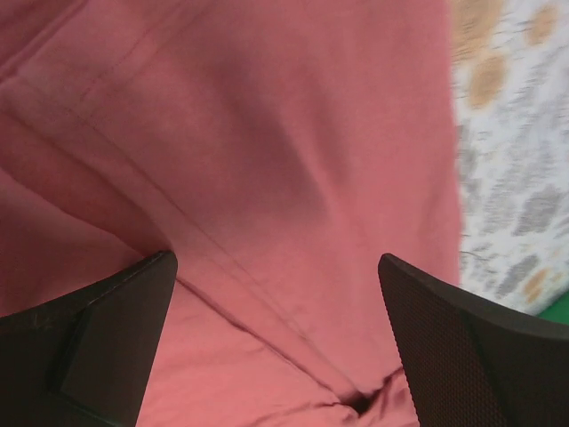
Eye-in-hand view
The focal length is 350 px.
Quick one: lateral offset from the jaws to the cloth at (265, 140)?
Left: 0.4 centimetres.
Moving forward 5.6 centimetres along where it's aimed, does the hand stay short of the cloth at (265, 140)?
Options: Yes | No
No
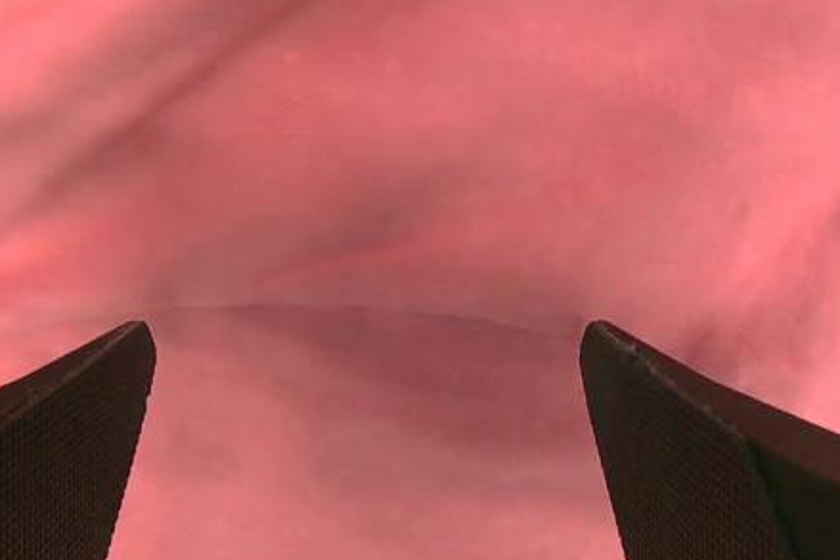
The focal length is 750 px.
Moving forward 9.1 centimetres along where it's aimed, does the hand stay short of the cloth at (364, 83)?
Options: No | Yes
No
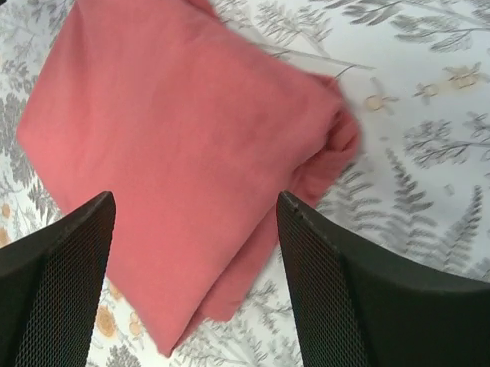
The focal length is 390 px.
Moving forward 7 centimetres along where it's aimed, does the hand stay short of the cloth at (156, 109)?
Options: No | Yes
Yes
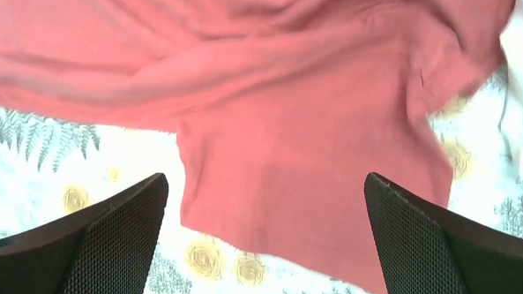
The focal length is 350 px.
Moving forward 30 centimetres along where it's aimed, does the hand stay short of the cloth at (272, 41)?
Options: No | Yes
No
